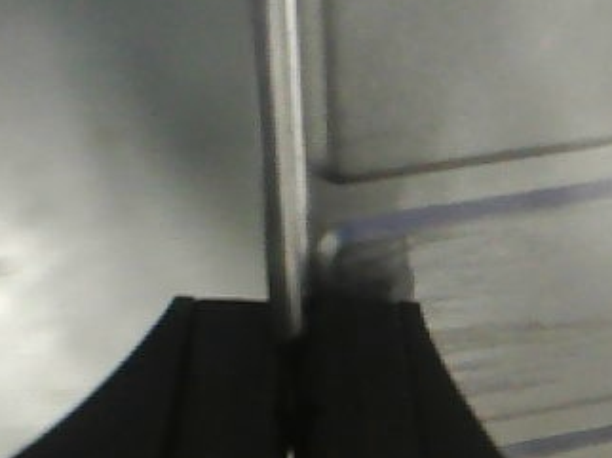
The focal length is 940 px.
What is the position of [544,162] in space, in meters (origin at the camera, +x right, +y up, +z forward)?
(0.033, 0.009, 0.130)

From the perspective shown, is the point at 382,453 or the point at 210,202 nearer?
the point at 382,453

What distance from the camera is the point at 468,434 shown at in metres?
0.090

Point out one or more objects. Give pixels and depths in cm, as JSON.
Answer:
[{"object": "silver tray", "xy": [601, 111], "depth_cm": 12.8}]

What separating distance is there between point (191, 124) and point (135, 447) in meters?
0.209

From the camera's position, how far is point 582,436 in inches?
6.06

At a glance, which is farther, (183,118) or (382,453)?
(183,118)

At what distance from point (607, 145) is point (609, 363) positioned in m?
0.038

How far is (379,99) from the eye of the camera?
119mm

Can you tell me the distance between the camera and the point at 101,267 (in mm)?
289

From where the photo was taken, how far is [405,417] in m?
0.094

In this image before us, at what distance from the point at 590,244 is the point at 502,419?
0.032 m

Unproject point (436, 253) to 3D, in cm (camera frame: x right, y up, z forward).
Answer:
(1.8, -0.3, 13.3)

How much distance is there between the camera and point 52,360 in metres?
0.298

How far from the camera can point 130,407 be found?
0.088 m

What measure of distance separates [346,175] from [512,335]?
0.039 m

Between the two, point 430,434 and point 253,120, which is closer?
point 430,434

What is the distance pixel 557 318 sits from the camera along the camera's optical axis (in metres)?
0.143
